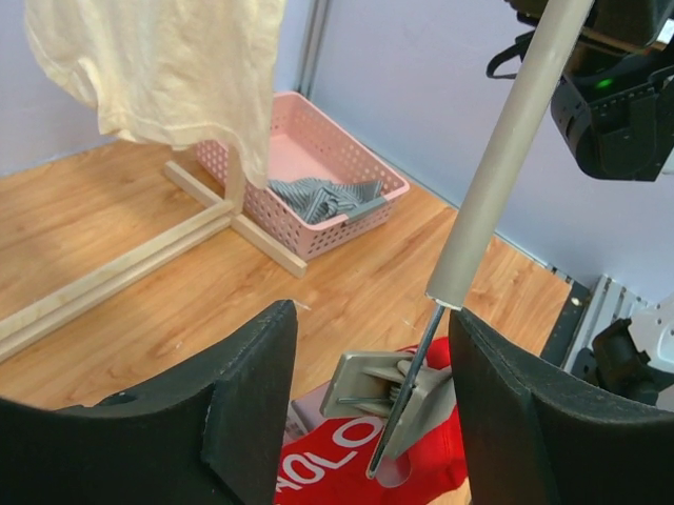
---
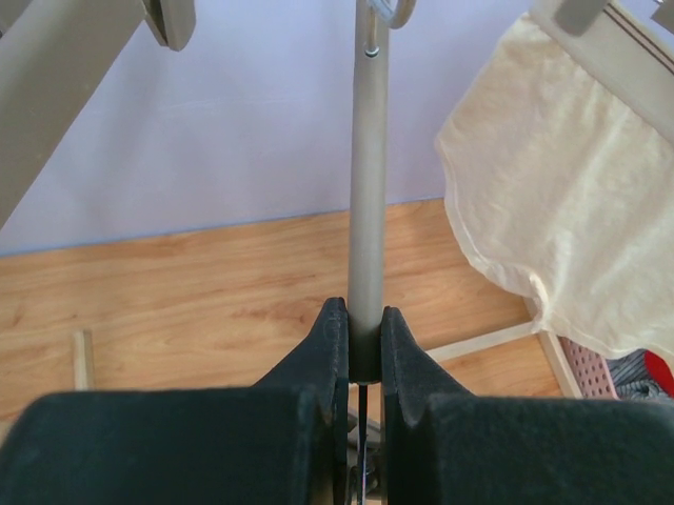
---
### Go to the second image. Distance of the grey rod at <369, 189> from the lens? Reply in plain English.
Along the camera's viewing axis, the grey rod at <369, 189> is 5.1 inches out.

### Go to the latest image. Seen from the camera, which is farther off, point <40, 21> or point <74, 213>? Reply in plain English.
Looking at point <40, 21> and point <74, 213>, the one further back is point <74, 213>.

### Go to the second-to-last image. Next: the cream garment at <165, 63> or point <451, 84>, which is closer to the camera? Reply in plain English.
The cream garment at <165, 63> and point <451, 84> differ in depth, and the closer of them is the cream garment at <165, 63>.

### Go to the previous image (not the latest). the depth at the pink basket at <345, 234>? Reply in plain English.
Seen from the camera, the pink basket at <345, 234> lies at a depth of 25.9 inches.

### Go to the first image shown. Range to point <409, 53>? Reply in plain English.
The camera sees point <409, 53> at a depth of 33.1 inches.

